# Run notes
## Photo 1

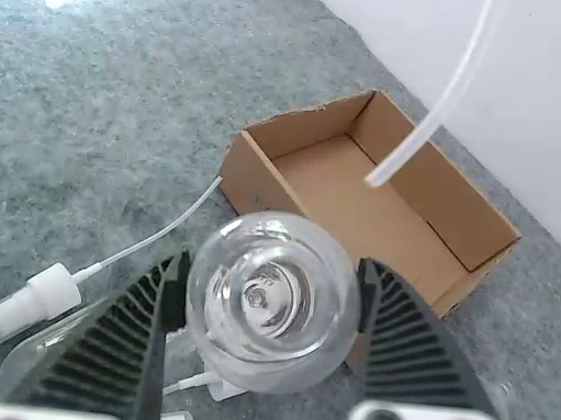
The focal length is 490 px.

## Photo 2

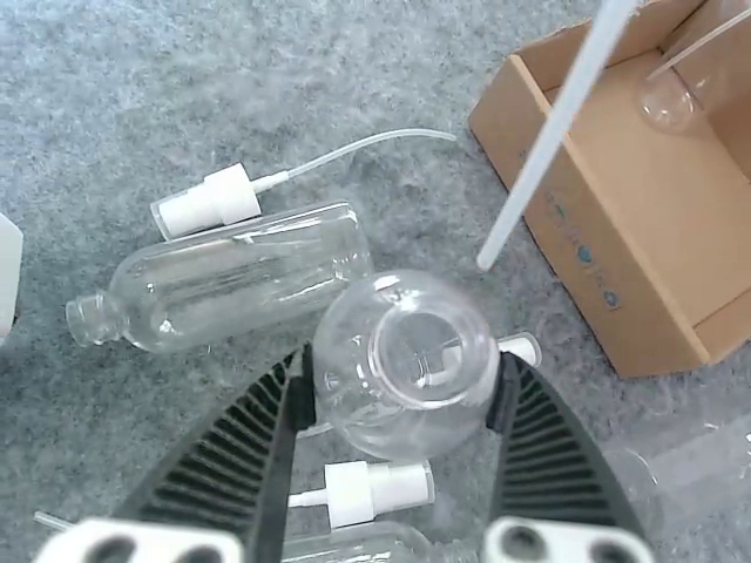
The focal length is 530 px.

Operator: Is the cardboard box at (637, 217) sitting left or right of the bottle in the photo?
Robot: right
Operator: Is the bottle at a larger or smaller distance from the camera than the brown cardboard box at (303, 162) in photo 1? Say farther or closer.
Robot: closer
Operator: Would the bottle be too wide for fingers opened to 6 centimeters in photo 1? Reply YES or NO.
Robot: NO
